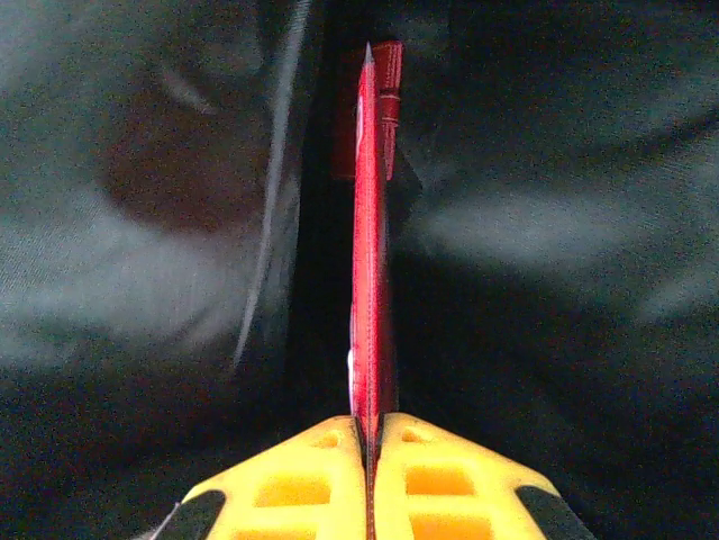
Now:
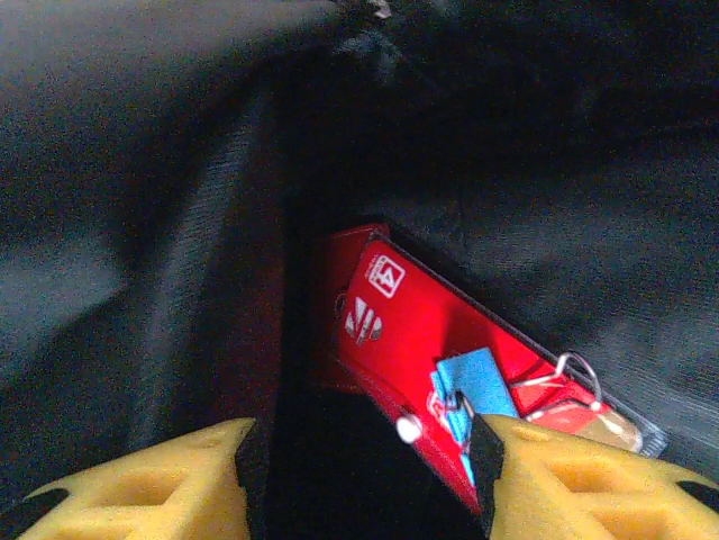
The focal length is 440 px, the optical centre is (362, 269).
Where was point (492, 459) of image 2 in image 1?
on the gripper
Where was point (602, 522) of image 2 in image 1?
on the gripper
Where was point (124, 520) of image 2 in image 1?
on the gripper
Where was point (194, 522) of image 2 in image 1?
on the gripper
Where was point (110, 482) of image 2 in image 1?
on the gripper
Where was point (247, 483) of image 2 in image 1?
on the gripper
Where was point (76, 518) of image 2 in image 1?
on the gripper
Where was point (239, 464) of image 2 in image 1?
on the gripper
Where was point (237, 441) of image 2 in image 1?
on the gripper
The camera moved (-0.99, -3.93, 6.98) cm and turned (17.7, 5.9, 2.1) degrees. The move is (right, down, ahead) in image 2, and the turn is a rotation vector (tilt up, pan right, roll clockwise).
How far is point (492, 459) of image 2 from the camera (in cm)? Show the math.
Same point in image 1: it moves with the camera, so can't triangulate
Depth by eye ≈ 8.0 cm
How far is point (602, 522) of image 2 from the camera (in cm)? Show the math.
Same point in image 1: it moves with the camera, so can't triangulate
Depth by eye ≈ 5.8 cm
